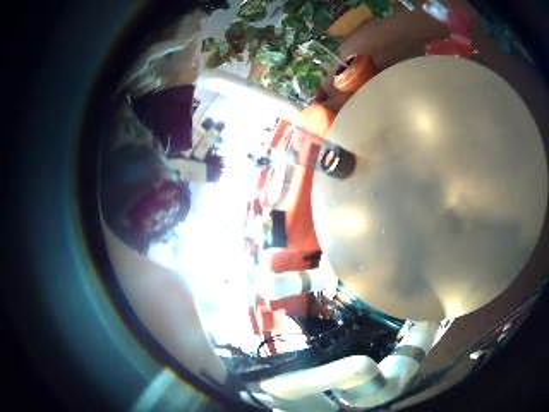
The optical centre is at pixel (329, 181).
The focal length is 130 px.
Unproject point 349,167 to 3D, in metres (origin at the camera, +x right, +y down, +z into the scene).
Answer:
(0.070, -0.051, 0.459)

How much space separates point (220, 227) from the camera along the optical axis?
10.140 ft

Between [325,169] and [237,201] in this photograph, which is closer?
[325,169]

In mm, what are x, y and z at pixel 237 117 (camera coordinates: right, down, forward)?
(-3419, -2369, 3801)

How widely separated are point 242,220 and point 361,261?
4587mm

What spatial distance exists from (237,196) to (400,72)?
16.235 feet

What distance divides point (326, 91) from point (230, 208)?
448.2 centimetres

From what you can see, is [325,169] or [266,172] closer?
[325,169]

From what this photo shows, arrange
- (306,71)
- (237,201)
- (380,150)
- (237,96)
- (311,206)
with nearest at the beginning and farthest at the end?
(380,150), (306,71), (311,206), (237,96), (237,201)

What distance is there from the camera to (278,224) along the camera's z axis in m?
1.112

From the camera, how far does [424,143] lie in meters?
0.288

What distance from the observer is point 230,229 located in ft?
10.816

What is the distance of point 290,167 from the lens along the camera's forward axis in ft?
8.861

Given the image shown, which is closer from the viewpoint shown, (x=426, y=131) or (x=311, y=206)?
(x=426, y=131)

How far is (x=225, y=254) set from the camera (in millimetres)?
2824

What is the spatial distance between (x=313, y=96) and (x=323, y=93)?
25.7cm

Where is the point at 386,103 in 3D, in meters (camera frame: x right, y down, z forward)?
(0.215, -0.293, 0.415)

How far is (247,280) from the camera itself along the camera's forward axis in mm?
334

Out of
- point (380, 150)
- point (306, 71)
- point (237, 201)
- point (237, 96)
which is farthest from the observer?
point (237, 201)

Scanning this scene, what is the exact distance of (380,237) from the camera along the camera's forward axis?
12.90 inches

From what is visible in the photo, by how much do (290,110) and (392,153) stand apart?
9.980ft

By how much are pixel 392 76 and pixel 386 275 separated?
71.7 centimetres

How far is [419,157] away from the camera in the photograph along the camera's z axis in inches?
11.60
